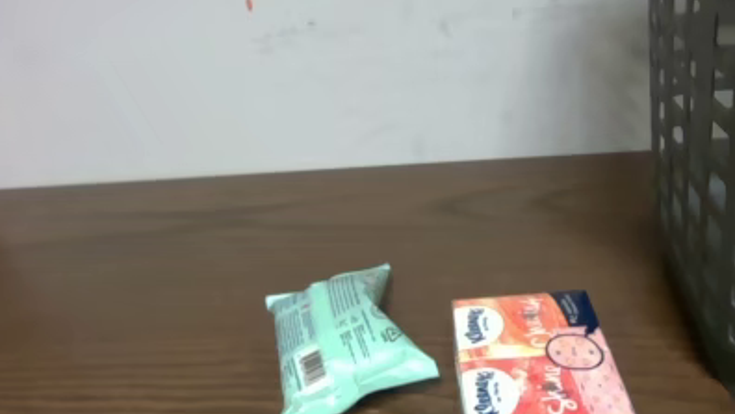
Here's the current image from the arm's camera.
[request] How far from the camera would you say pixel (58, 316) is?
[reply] 46.7 cm.
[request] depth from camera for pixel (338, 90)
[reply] 60.6 cm.
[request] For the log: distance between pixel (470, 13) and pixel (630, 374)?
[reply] 36.0 cm.
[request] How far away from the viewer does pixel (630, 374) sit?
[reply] 32.3 cm.
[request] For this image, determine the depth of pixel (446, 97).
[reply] 59.3 cm.
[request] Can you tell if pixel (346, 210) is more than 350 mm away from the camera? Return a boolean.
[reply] True
